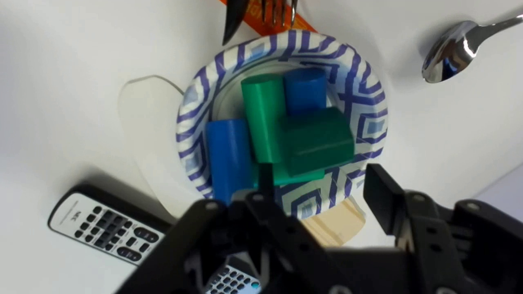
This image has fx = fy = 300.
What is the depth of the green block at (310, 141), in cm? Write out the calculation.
True size ≈ 4.4 cm
Opposite edges: (282, 148), (351, 133)
Size in pixels = √((351 - 282)² + (148 - 133)²) = 71 px
Depth = focal length · true size / size in pixels = 300 · 4.4 / 71 = 18.6 cm
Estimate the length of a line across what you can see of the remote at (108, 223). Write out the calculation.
True size ≈ 4.8 cm
Opposite edges: (98, 249), (119, 198)
Size in pixels = √((119 - 98)² + (249 - 198)²) = 55 px
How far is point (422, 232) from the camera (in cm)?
9.5
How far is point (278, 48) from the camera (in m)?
0.17
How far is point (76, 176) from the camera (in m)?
0.24
